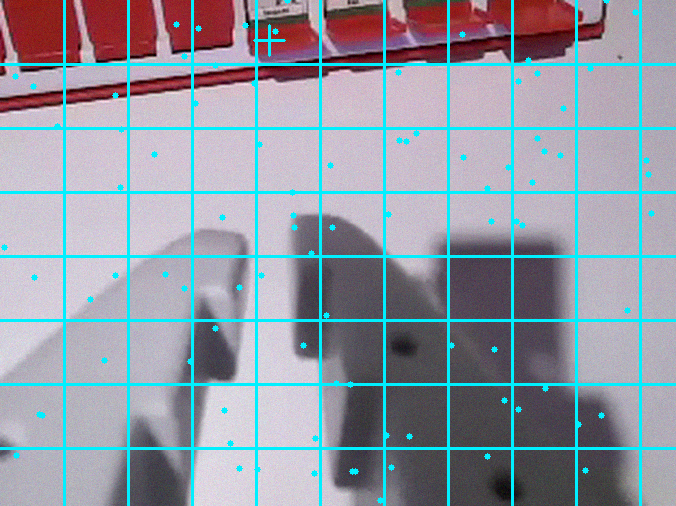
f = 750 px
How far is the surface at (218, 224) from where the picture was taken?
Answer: 0.297 m.
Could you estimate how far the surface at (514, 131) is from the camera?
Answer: 0.317 m.
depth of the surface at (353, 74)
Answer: 0.315 m.
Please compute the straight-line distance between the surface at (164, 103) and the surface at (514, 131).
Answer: 0.143 m.
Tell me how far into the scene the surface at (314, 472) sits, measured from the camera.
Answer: 0.283 m.
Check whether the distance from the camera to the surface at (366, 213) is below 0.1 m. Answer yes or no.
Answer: No.
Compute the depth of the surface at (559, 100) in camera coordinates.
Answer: 0.321 m.
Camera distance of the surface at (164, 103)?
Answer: 0.305 m.
